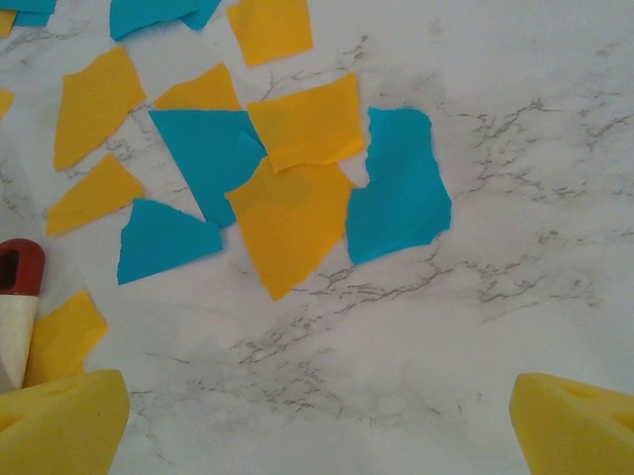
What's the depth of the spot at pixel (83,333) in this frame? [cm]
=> Its depth is about 21.2 centimetres.
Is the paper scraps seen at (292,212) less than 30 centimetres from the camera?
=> yep
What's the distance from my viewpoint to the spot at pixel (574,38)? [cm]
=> 17.9 centimetres from the camera.
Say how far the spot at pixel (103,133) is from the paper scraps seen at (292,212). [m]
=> Straight line: 0.137 metres.
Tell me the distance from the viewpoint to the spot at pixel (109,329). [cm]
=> Estimated at 20.9 centimetres.
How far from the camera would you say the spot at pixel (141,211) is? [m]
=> Roughly 0.218 metres.
